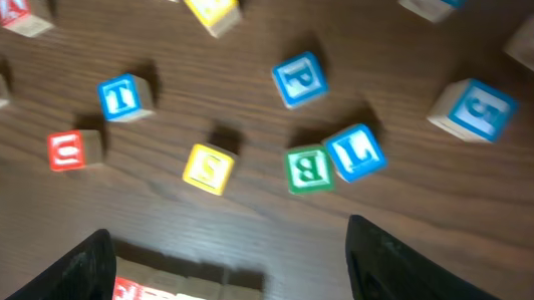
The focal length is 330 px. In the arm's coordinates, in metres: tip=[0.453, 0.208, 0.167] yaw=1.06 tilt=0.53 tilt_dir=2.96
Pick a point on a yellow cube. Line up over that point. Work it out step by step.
Yellow cube: pixel (211, 161)
Where the gripper would land: (261, 190)
Error right in the picture ≈ -0.034 m
Error up in the picture ≈ 0.024 m
Picture right, in the arm's axes = (cos(yaw), sin(yaw)) = (cos(1.06), sin(1.06)) = (0.489, 0.872)
Picture up, in the arm's axes = (-sin(yaw), cos(yaw)) = (-0.872, 0.489)
Move = error right * picture right + error up * picture up = -0.034 * (0.489, 0.872) + 0.024 * (-0.872, 0.489) = (-0.038, -0.018) m
Target = tip + move = (0.453, 0.208) + (-0.038, -0.018) = (0.415, 0.190) m
Distance to move = sqrt((-0.038)^2 + (-0.018)^2) = 0.042 m
Already lined up (within 0.02 m)? 0.042 >= 0.02, so no
